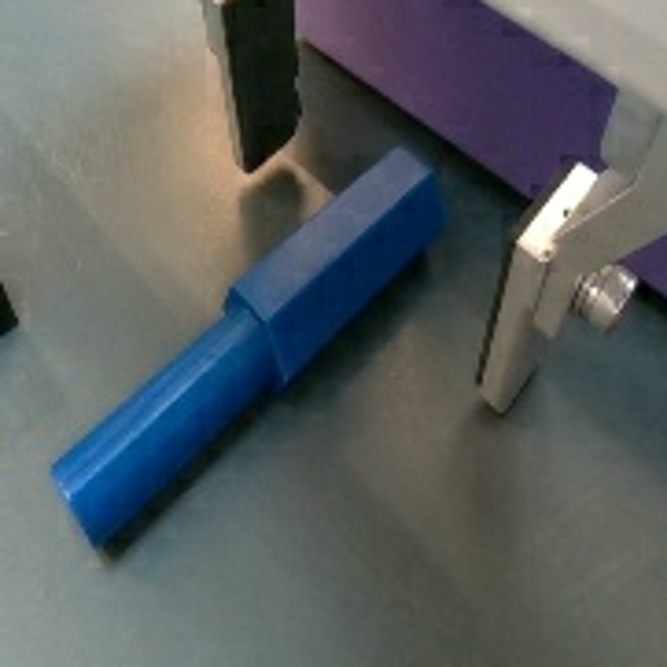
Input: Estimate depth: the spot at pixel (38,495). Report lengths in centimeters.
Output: roughly 12.1 centimeters
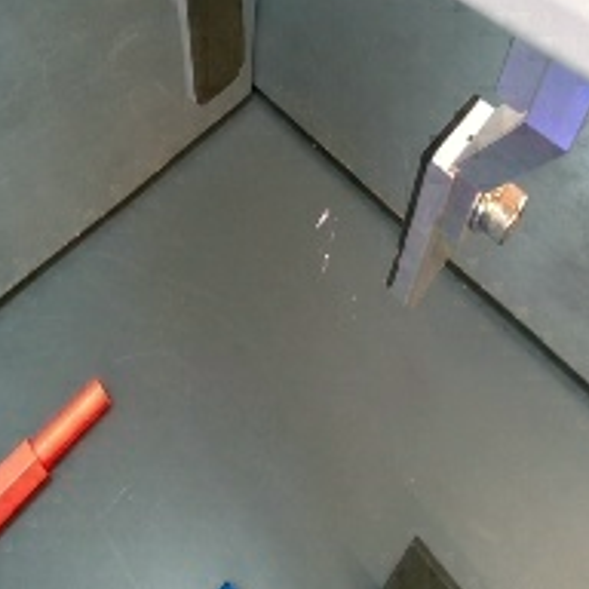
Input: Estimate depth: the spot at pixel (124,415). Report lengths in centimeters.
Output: roughly 30.0 centimeters
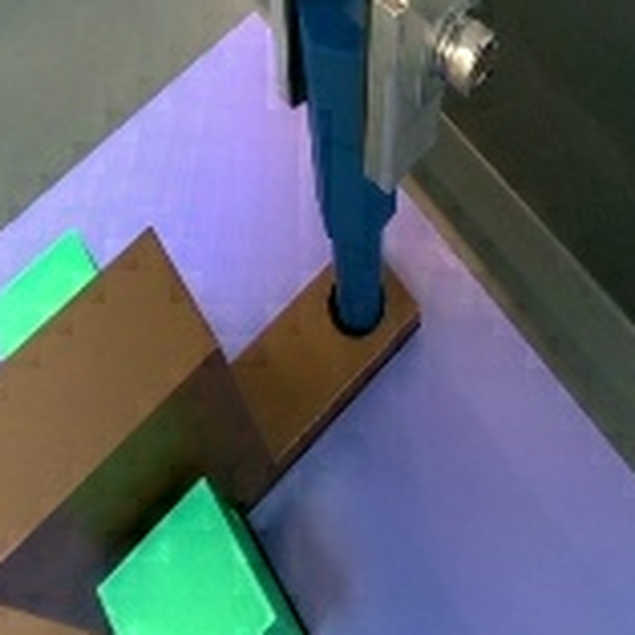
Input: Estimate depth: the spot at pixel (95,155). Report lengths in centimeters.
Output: roughly 25.6 centimeters
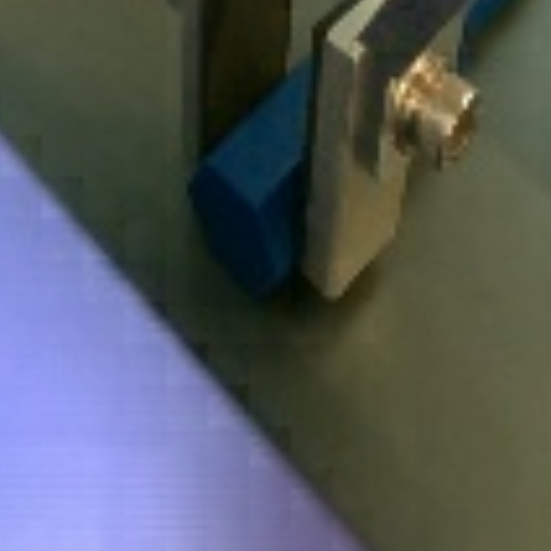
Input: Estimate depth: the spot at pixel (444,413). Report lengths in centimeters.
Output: roughly 14.1 centimeters
